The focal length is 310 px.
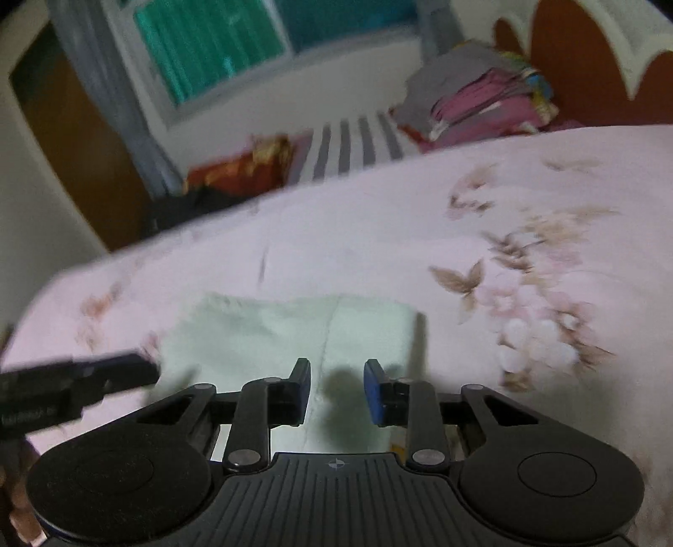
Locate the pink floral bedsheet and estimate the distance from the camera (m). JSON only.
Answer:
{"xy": [547, 189], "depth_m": 0.273}

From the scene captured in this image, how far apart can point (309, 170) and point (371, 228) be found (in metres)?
0.983

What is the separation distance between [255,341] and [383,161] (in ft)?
3.259

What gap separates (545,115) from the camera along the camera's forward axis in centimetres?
83.3

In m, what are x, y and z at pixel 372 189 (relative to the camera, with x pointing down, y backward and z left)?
(-0.125, -0.368, -0.043)

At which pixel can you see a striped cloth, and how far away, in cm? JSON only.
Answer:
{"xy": [358, 143], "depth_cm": 123.3}

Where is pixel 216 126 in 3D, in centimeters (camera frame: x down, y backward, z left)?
(-99.0, -158.8, 72.1)

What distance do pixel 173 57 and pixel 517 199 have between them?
6.620 feet

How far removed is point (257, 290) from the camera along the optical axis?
311 millimetres

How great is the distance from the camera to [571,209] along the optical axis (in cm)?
24.4

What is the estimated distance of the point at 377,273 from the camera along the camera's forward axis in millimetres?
277

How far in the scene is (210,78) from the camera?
1.423 m

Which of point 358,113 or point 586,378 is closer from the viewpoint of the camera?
point 586,378

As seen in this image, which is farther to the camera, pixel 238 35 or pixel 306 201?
pixel 238 35

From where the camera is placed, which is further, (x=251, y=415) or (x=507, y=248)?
(x=507, y=248)

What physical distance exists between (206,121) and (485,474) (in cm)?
201.8

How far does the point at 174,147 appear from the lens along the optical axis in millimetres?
1650

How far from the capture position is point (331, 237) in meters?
0.330

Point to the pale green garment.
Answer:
(290,333)

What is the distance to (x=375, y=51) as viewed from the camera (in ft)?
4.282
